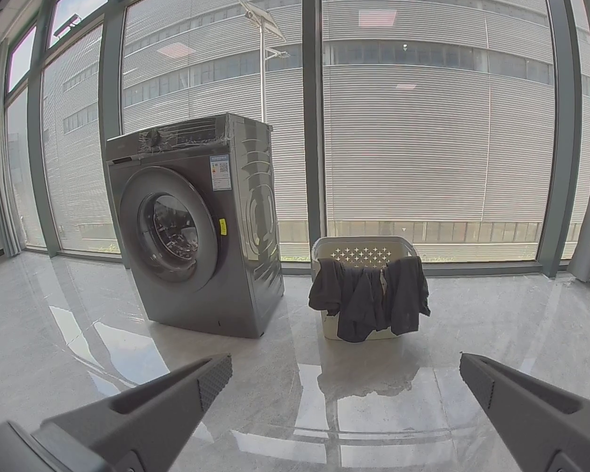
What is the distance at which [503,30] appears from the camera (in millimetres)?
763

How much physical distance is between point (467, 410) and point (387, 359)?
31.9 centimetres

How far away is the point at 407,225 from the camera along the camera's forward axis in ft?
4.150

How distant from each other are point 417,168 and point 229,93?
1127 millimetres

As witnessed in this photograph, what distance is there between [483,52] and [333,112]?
897mm

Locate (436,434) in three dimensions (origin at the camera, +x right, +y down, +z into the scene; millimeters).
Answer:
(347, 532, 467)

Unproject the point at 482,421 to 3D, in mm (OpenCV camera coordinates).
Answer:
(492, 526, 449)

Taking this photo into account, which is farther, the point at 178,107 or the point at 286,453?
the point at 178,107

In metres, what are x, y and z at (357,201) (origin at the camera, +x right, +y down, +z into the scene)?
(0.335, -0.186, 1.291)

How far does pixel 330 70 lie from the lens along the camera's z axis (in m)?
1.099

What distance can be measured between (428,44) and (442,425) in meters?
1.597

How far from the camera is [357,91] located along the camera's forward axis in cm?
110.5

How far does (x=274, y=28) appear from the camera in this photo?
42.05 inches

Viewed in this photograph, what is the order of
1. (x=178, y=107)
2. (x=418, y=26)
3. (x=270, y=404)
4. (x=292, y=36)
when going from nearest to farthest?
(x=270, y=404), (x=418, y=26), (x=292, y=36), (x=178, y=107)

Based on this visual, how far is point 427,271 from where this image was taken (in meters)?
1.257

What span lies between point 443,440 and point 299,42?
173.4 centimetres

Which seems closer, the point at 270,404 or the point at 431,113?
the point at 270,404

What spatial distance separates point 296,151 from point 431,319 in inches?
41.55

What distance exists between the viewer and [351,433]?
53.4cm

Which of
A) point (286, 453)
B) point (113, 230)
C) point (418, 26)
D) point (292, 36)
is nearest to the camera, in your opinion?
point (286, 453)

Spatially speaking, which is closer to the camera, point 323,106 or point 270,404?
point 270,404

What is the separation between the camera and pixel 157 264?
94.1cm

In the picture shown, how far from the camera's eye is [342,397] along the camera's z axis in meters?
0.652
